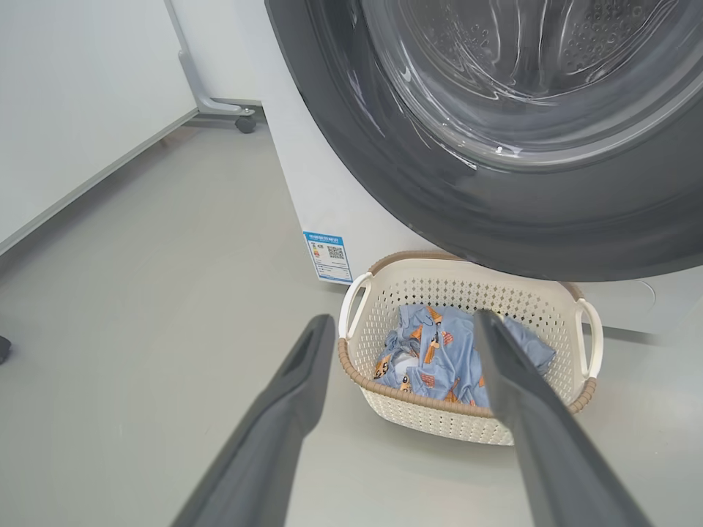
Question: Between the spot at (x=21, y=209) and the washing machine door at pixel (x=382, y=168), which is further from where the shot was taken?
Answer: Looks like the spot at (x=21, y=209).

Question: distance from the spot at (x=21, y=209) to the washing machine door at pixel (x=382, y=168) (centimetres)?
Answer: About 81.8 centimetres, straight-line.

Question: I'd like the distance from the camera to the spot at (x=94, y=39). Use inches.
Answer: 33.1 inches.

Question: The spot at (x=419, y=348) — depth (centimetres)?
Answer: Around 48.3 centimetres.

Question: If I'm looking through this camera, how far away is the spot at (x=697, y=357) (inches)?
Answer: About 18.8 inches from the camera.

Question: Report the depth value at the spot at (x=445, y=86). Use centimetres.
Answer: Around 39.0 centimetres.

